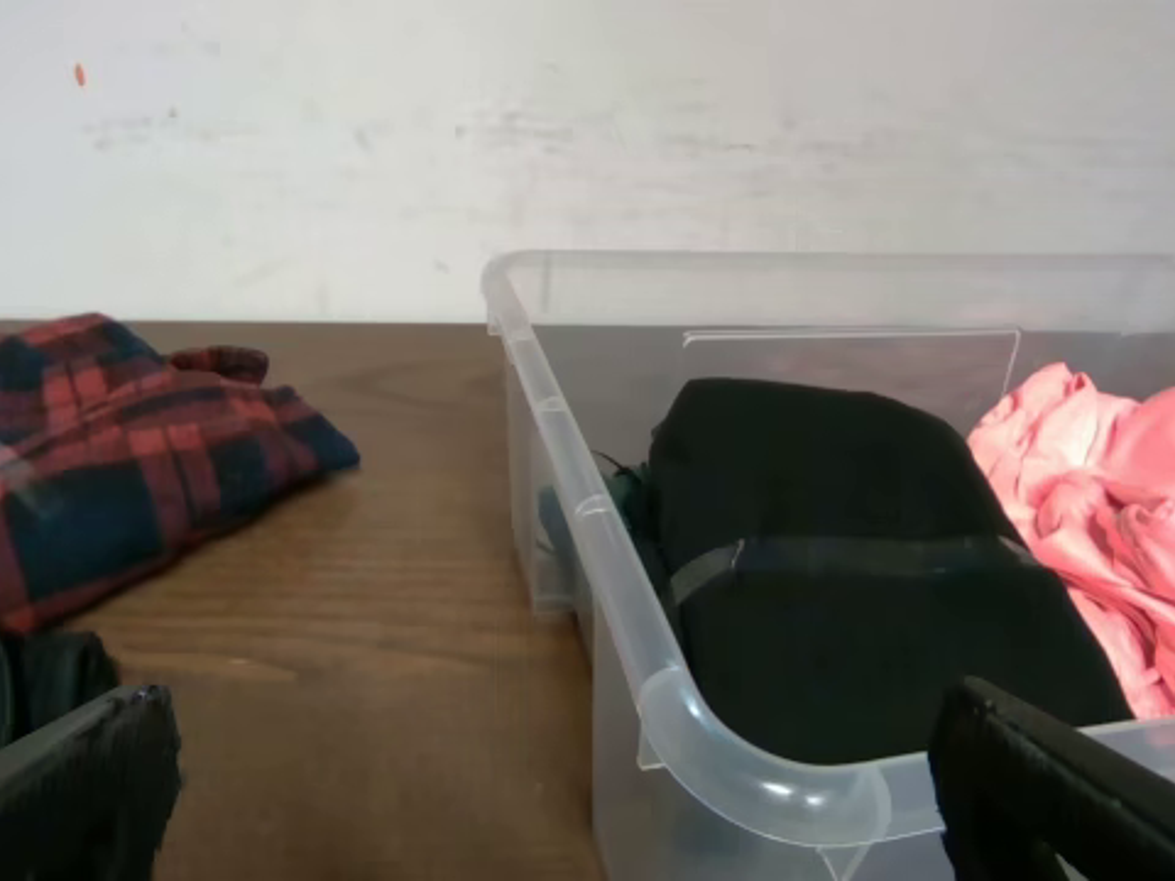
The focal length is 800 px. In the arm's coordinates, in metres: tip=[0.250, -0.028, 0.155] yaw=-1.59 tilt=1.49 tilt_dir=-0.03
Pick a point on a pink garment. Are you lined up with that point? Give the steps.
Pink garment: at (1139, 490)
Spot straight below the gripper: below the image
Offset right in the image ≈ 0.249 m
Offset up in the image ≈ 0.199 m
Image right, in the arm's axes = (cos(yaw), sin(yaw)) = (cos(-1.59), sin(-1.59)) = (-0.019, -1.000)
Image up, in the arm's axes = (-sin(yaw), cos(yaw)) = (1.000, -0.019)
Move = offset right × image right + offset up × image up = 0.249 × (-0.019, -1.000) + 0.199 × (1.000, -0.019) = (0.194, -0.253) m
New position = tip + move = (0.250, -0.028) + (0.194, -0.253) = (0.444, -0.281) m
Length of the move = √(0.194² + (-0.253)²) = 0.319 m
Lined up (within 0.02 m)? 0.319 ≥ 0.02, so no
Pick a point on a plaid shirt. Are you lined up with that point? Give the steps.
Plaid shirt: at (8, 490)
Spot straight below the gripper: below the image
Offset right in the image ≈ -0.210 m
Offset up in the image ≈ 0.205 m
Image right, in the arm's axes = (cos(yaw), sin(yaw)) = (cos(-1.59), sin(-1.59)) = (-0.019, -1.000)
Image up, in the arm's axes = (-sin(yaw), cos(yaw)) = (1.000, -0.019)
Move = offset right × image right + offset up × image up = -0.210 × (-0.019, -1.000) + 0.205 × (1.000, -0.019) = (0.209, 0.206) m
New position = tip + move = (0.250, -0.028) + (0.209, 0.206) = (0.459, 0.178) m
Length of the move = √(0.209² + 0.206²) = 0.293 m
Lined up (within 0.02 m)? 0.293 ≥ 0.02, so no
